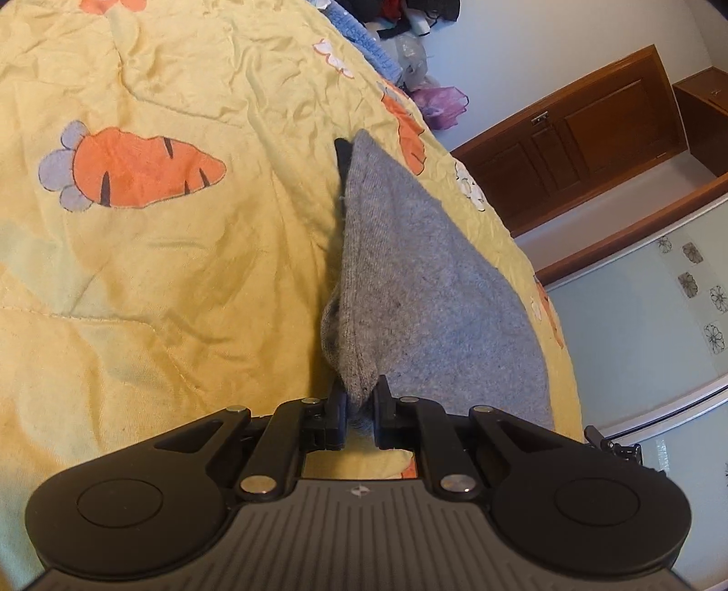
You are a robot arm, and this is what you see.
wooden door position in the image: (x=592, y=132)
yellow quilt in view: YES
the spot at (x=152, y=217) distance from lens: 0.123 meters
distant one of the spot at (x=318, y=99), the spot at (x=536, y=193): the spot at (x=536, y=193)
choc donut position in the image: no choc donut in this image
